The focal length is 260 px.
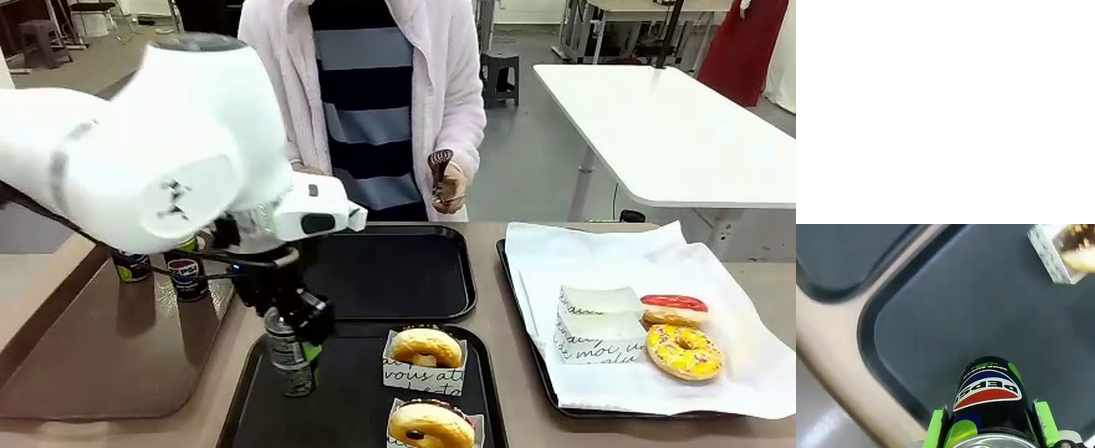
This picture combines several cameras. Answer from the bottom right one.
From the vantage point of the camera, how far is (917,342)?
0.255 metres

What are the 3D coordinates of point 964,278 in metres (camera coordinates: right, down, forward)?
(0.017, -0.054, 0.236)

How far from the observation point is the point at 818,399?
0.949 ft

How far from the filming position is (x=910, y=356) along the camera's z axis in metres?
0.259

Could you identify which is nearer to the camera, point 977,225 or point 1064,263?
point 1064,263

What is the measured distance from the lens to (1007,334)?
0.793ft

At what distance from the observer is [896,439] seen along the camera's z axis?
287 millimetres

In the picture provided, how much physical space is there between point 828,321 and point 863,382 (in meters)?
0.078

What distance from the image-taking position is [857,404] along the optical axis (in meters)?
0.284

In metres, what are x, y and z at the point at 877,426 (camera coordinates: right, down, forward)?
(-0.083, 0.106, 0.287)

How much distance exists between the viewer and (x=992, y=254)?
0.746ft

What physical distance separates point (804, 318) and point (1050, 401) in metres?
0.292

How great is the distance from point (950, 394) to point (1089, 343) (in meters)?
0.153

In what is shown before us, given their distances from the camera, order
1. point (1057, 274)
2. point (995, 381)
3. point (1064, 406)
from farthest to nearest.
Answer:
point (1064, 406)
point (1057, 274)
point (995, 381)

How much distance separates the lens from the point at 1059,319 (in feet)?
0.760

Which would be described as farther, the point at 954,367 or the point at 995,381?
the point at 954,367

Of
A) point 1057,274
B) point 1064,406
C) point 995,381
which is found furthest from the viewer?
point 1064,406

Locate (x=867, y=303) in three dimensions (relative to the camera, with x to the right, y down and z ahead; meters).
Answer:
(-0.079, -0.033, 0.249)

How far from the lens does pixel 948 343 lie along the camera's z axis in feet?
0.823

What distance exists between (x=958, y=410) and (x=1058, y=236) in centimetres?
14.3

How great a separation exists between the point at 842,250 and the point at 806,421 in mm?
223

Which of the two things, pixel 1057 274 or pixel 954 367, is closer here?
pixel 1057 274

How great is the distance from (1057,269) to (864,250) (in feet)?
0.596
